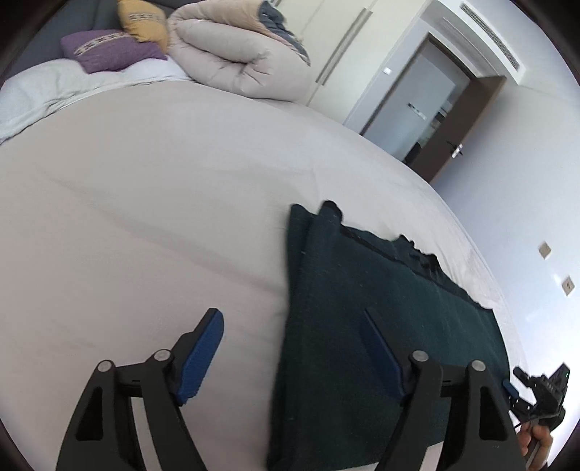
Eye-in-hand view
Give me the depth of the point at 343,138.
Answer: Around 80.8 centimeters.
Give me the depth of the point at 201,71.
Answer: Around 61.3 centimeters.
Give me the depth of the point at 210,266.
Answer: Around 16.3 centimeters.
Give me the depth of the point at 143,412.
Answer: Around 7.6 centimeters.
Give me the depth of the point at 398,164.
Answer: Around 107.6 centimeters.
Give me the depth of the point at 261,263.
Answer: Around 18.8 centimeters.
